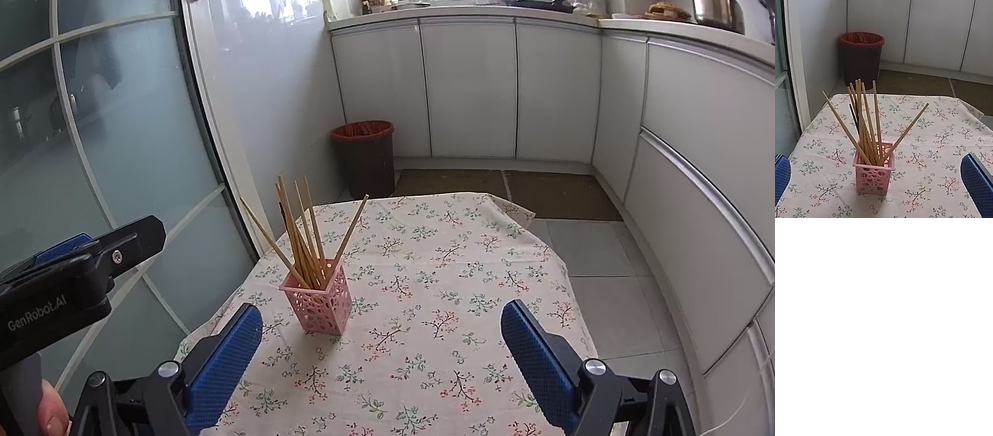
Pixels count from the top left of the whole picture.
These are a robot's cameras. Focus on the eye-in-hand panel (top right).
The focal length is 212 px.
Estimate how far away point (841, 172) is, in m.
0.481
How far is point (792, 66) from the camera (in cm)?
50.1
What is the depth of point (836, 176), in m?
0.469
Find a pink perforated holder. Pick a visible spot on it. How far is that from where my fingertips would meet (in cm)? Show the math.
Where the fingertips would meet: at (876, 154), depth ≈ 13.1 cm
Pink perforated holder: at (874, 173), depth ≈ 39.4 cm
Forward = object depth - fingertip depth = 39.4 - 13.1 = 26.3 cm
Right of the fingertips ≈ -0.4 cm
Down from the fingertips ≈ 11.0 cm
Distance = sqrt(forward^2 + right^2 + down^2) = sqrt(26.3^2 + (-0.4)^2 + 11.0^2) = 28.5 cm
